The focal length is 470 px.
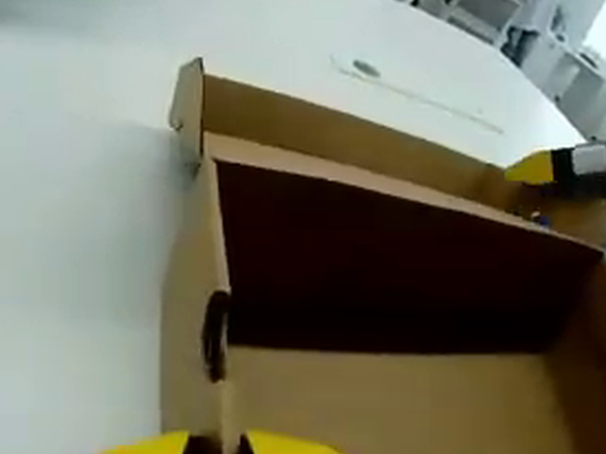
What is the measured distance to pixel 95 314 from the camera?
200mm

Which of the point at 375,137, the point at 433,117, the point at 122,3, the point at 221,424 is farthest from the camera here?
the point at 433,117

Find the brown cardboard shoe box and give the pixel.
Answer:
(382, 411)

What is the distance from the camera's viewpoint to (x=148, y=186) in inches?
10.73

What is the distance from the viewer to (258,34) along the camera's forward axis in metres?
0.520

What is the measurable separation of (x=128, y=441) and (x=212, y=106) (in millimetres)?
207

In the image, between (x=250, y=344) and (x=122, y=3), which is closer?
(x=250, y=344)

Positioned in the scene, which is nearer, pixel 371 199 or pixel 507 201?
pixel 371 199

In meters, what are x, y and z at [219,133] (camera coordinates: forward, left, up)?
(0.297, 0.054, 0.062)

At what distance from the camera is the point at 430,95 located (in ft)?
1.989

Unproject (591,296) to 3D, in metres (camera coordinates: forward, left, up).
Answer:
(0.277, -0.204, -0.047)

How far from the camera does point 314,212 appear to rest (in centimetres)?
19.1

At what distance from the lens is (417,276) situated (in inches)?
9.27

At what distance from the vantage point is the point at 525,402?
256 mm

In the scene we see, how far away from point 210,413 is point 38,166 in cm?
20.5

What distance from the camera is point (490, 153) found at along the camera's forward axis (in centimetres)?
55.3

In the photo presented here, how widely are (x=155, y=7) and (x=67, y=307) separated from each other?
0.407 metres

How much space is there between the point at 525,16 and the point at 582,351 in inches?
143.79
